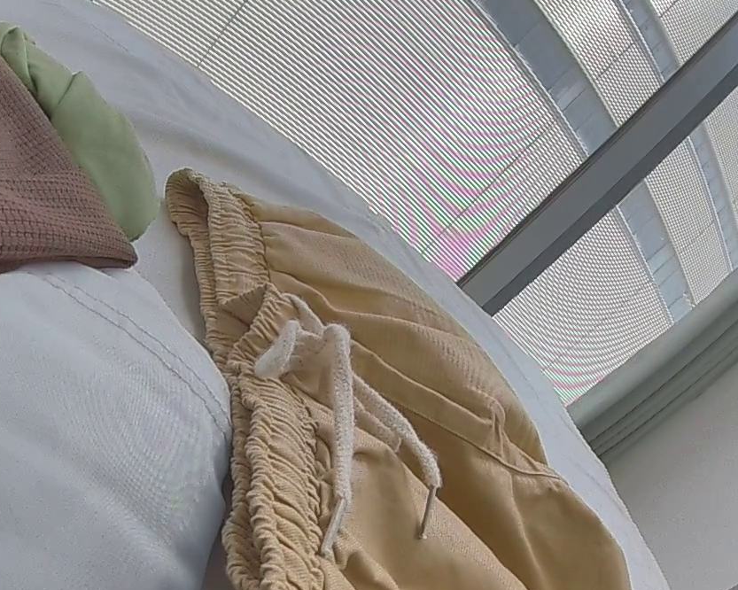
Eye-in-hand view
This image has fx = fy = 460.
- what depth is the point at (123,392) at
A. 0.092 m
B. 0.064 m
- A.
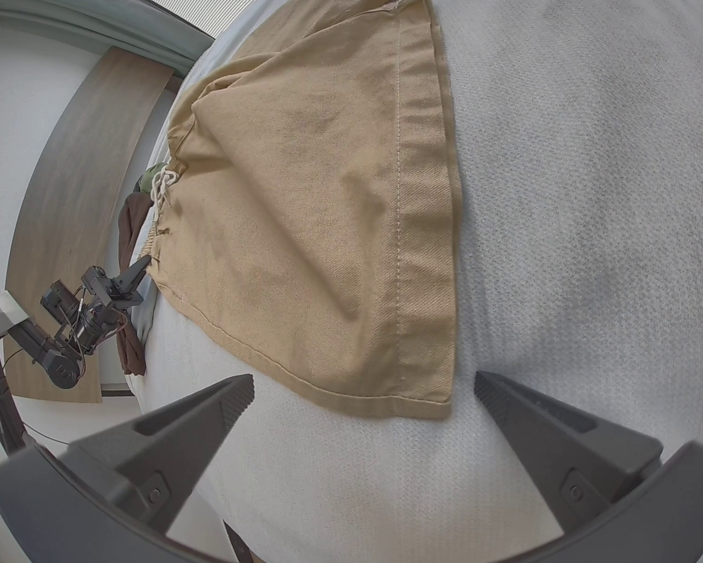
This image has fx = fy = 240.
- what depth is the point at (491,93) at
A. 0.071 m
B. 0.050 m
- A.
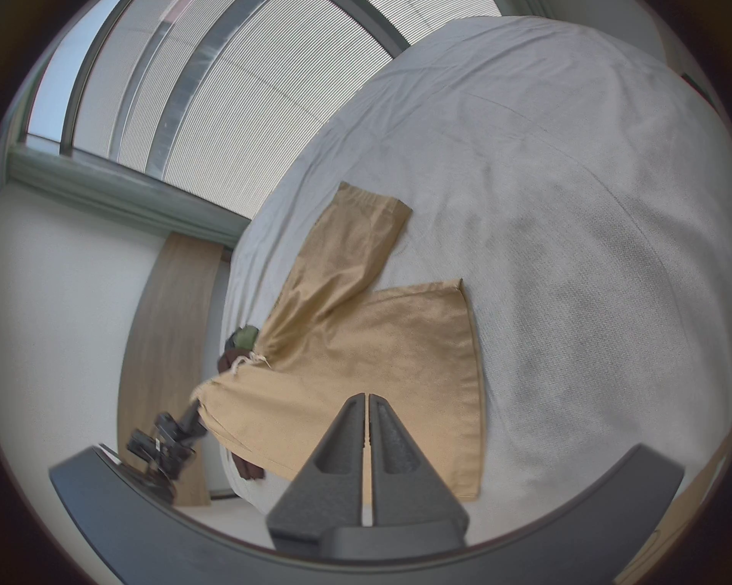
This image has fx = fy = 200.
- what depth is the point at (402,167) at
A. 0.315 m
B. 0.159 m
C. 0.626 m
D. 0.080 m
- A.
